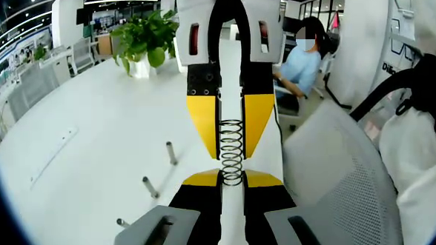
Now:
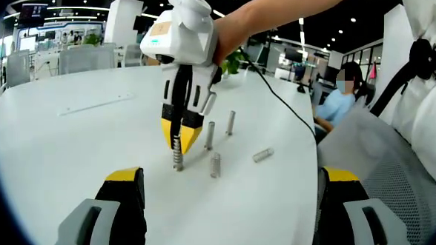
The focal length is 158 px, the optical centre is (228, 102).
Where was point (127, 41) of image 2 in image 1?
[73, 40]
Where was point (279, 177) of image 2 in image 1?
[238, 216]
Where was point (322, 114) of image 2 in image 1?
[287, 74]
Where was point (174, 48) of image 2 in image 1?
moved
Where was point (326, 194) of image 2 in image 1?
on the gripper
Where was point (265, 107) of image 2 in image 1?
hidden
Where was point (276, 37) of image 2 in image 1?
out of view
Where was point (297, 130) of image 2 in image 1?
hidden
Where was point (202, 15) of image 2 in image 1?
moved
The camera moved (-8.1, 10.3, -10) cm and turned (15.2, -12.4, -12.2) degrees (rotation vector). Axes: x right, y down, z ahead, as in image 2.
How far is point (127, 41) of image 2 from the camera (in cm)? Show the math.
Same point in image 1: (73, 40)
Lens distortion: too large to triangulate
Depth by eye ≈ 445.0 cm
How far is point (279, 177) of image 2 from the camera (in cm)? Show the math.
Same point in image 1: (238, 216)
Lens distortion: too large to triangulate
Depth by eye ≈ 24.9 cm
